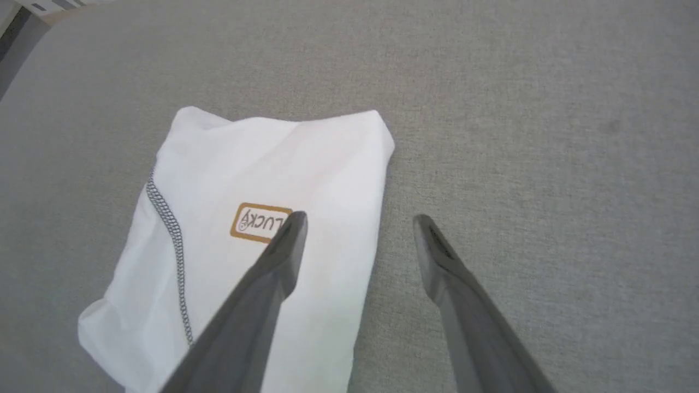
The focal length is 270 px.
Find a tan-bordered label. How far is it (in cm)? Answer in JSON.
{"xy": [260, 219], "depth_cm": 16.5}
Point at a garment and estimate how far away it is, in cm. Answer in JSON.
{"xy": [248, 170], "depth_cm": 18.0}
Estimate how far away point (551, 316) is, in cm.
14.2
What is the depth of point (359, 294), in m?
0.147
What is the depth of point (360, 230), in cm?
14.9
